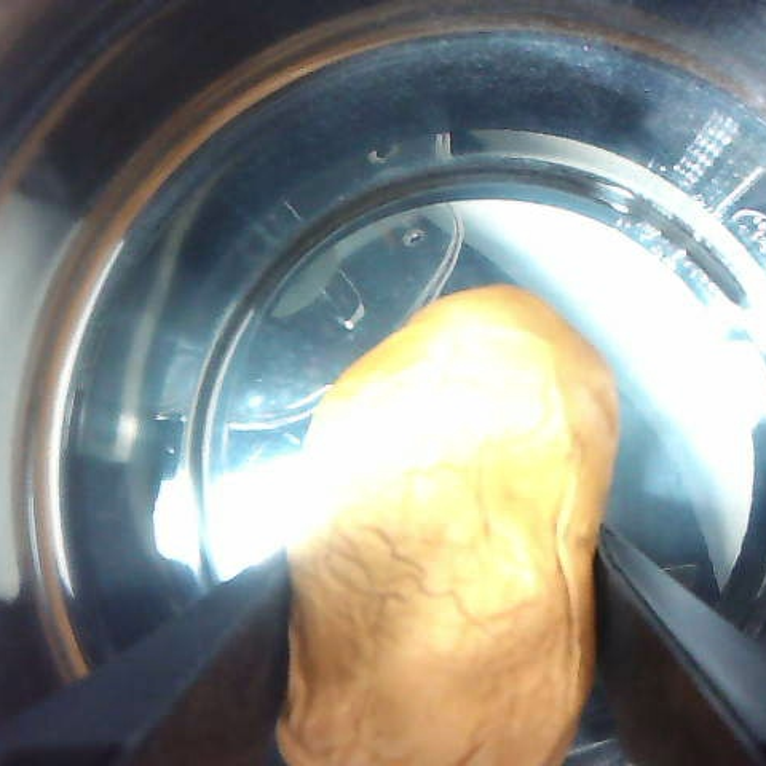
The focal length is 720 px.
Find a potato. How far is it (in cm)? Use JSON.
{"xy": [461, 446], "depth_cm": 9.8}
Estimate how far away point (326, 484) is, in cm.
10.1
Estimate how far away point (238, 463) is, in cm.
17.0
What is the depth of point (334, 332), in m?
0.18
